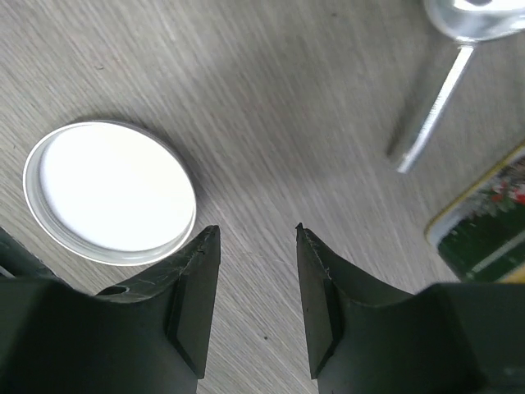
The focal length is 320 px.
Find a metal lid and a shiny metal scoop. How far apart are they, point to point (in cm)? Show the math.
Metal lid: at (108, 190), depth ≈ 17.1 cm
Shiny metal scoop: at (472, 22), depth ≈ 13.1 cm
Difference across the image ≈ 18.3 cm
Depth difference = 17.1 − 13.1 = 4.0 cm
Straight-line distance = √(difference across the image² + depth difference²) = √(18.3² + 4.0²) = 18.7 cm
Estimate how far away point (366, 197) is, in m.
0.186
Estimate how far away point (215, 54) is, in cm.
14.3
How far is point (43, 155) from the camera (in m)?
0.157
